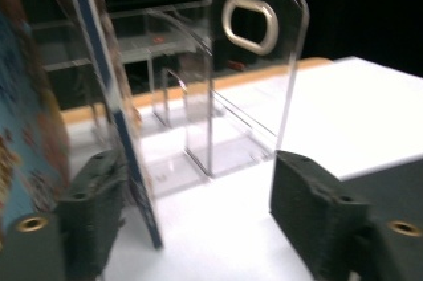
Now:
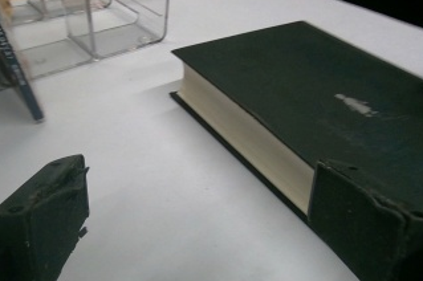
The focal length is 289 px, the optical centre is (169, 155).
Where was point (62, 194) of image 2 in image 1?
on the gripper
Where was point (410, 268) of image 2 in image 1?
on the gripper
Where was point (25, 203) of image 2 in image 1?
on the gripper
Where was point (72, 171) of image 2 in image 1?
on the gripper
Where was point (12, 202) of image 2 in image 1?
on the gripper
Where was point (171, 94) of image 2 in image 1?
hidden
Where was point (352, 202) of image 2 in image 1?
on the gripper
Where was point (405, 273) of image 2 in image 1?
on the gripper
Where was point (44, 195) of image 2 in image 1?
on the gripper
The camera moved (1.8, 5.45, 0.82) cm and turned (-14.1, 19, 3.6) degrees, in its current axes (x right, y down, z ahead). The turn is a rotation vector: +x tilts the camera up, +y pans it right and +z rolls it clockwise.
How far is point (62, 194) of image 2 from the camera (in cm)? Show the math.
In image 1: it moves with the camera, so can't triangulate
Depth ≈ 8.0 cm
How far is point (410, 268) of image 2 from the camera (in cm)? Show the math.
In image 1: it moves with the camera, so can't triangulate
Depth ≈ 6.7 cm
